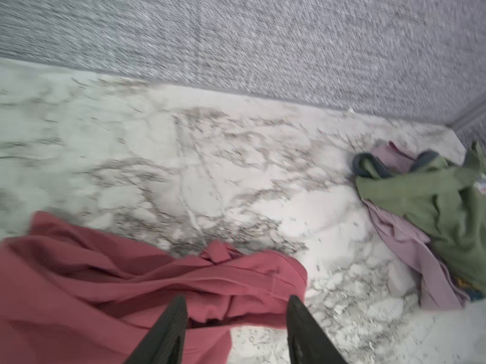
- If you stood behind the camera looking the way it points, which hand would be on the side of the olive-green garment located at (445, 196): left or right?
- Right
- Compared with panning left, does panning the camera right carry less or more chance of the olive-green garment located at (445, 196) blocking the middle of the view?
- More
